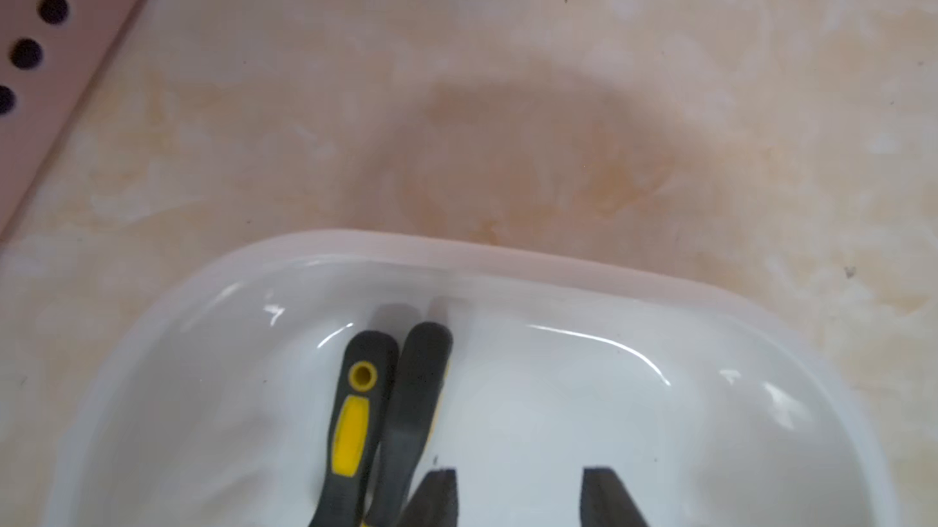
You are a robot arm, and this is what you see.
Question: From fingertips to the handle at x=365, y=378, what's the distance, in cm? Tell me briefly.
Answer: Looks like 6.2 cm.

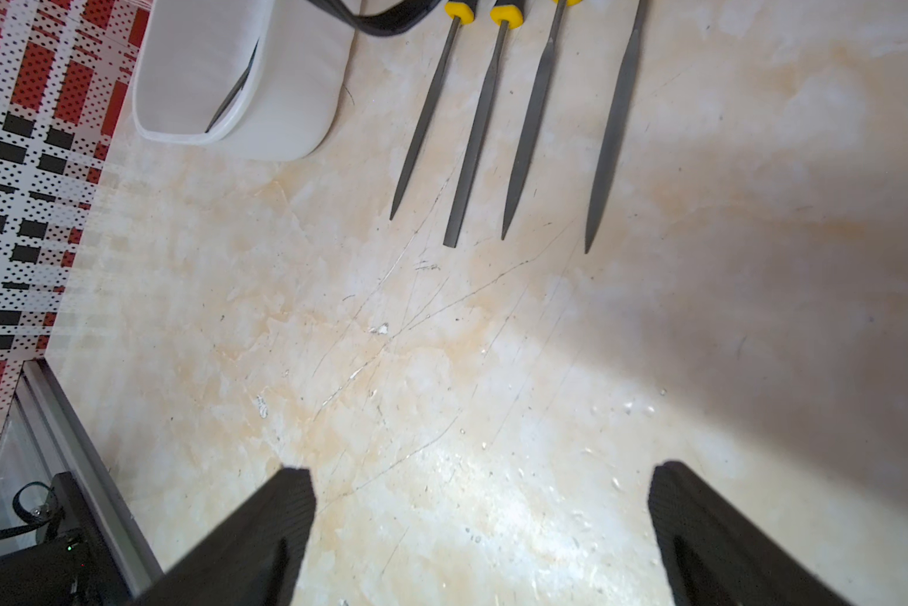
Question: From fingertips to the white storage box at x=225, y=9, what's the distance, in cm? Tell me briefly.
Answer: Looks like 39.4 cm.

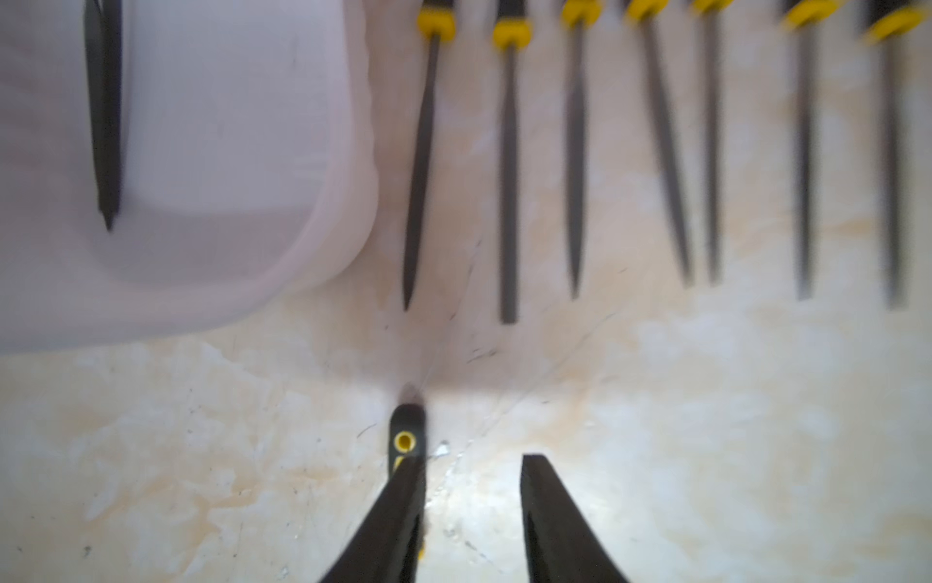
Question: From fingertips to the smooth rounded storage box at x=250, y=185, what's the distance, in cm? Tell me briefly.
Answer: Looks like 14.7 cm.

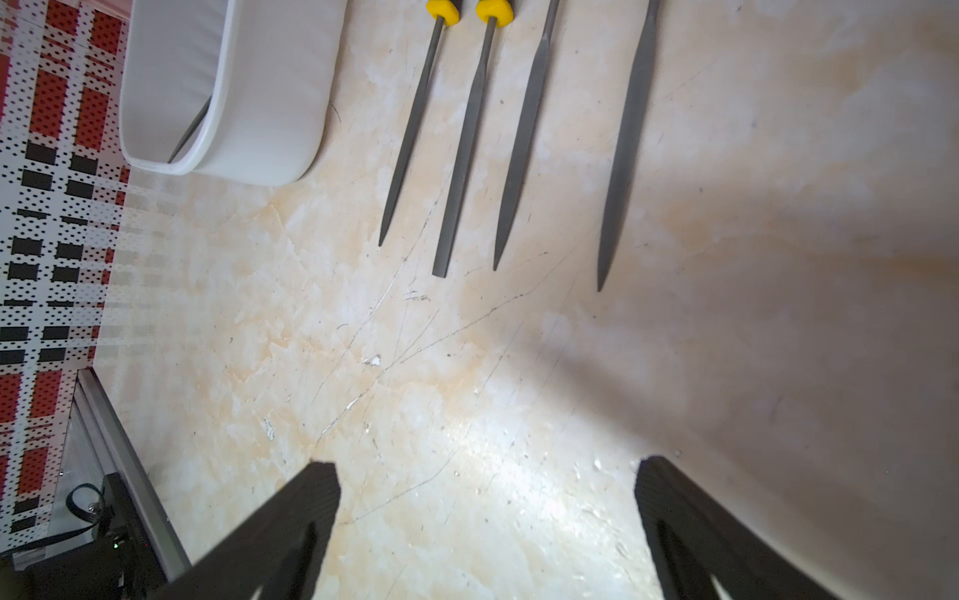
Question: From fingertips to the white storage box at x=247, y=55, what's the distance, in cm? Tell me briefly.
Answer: Looks like 21.4 cm.

